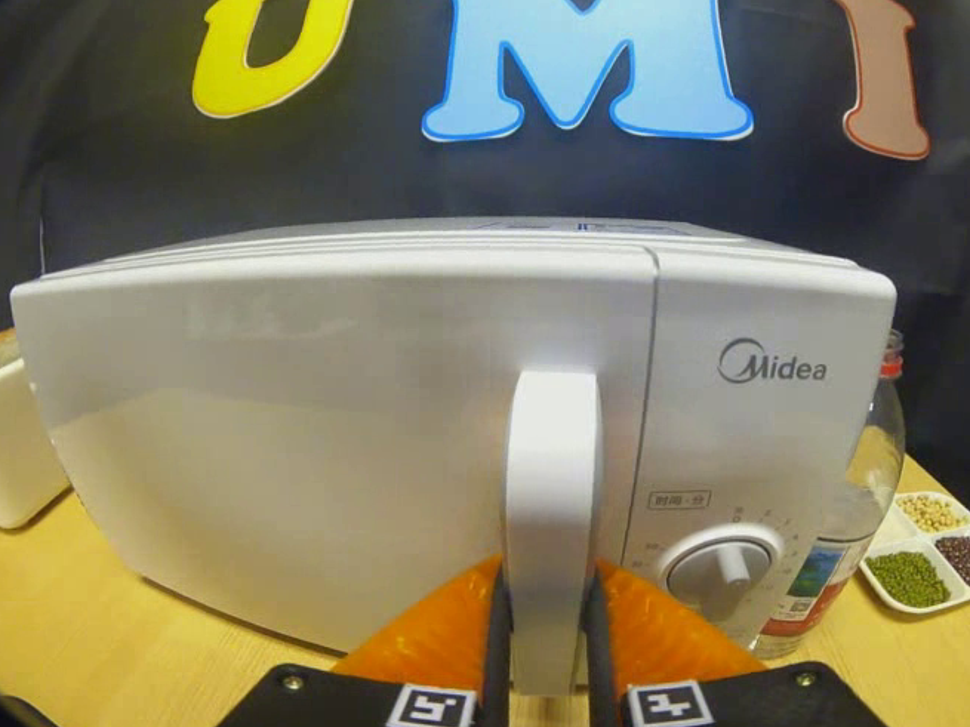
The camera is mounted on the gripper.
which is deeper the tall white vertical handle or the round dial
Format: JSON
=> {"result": "round dial"}
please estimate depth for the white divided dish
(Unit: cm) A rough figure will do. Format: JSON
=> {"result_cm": 24}
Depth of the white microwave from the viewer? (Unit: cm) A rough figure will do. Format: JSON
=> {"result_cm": 13}
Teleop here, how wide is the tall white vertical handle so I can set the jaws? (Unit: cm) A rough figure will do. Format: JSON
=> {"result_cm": 2}
